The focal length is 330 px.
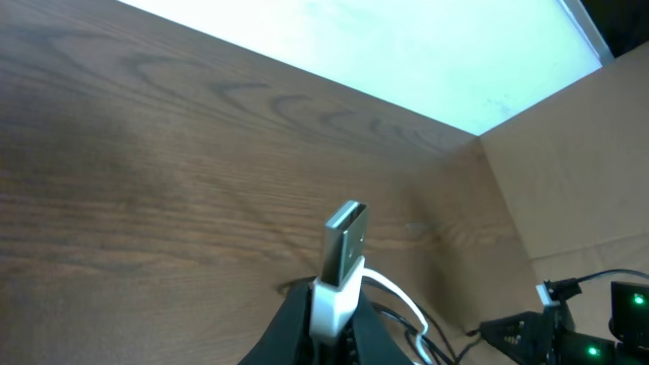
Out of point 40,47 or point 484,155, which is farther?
point 484,155

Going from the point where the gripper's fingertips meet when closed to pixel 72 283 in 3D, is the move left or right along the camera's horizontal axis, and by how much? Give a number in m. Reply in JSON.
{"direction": "left", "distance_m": 0.219}

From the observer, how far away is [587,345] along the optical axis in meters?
0.389

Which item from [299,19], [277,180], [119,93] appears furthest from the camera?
[299,19]

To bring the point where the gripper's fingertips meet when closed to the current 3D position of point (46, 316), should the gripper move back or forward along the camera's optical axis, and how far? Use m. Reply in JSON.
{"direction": "forward", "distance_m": 0.167}

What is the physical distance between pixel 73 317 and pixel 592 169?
1070 mm

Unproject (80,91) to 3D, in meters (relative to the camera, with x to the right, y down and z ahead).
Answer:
(-0.264, -0.098, 0.350)

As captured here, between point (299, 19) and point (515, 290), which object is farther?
point (515, 290)

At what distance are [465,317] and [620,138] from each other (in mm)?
613

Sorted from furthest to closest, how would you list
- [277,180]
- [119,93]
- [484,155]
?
1. [484,155]
2. [277,180]
3. [119,93]

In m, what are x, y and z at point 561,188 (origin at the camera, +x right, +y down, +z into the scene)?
(0.638, 0.014, 0.889)

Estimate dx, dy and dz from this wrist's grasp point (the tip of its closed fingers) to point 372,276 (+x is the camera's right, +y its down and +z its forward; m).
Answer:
(0.071, 0.110, 0.411)

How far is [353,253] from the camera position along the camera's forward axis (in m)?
0.075

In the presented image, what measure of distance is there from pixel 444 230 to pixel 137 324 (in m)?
0.590

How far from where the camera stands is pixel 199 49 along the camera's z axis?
18.80 inches

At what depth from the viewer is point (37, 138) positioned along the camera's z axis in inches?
12.11

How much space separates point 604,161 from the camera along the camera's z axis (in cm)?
82.3

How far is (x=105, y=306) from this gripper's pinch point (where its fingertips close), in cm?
28.5

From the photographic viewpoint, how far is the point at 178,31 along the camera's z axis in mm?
468

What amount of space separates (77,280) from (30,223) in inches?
2.45

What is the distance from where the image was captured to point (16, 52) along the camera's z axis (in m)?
0.326

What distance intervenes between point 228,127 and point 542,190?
885mm

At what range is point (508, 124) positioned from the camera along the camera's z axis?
1008 mm

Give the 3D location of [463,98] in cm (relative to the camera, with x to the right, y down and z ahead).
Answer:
(35.1, -21.6, 84.3)

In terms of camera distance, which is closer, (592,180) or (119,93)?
(119,93)

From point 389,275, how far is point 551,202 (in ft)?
2.106

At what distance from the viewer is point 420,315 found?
0.532 m
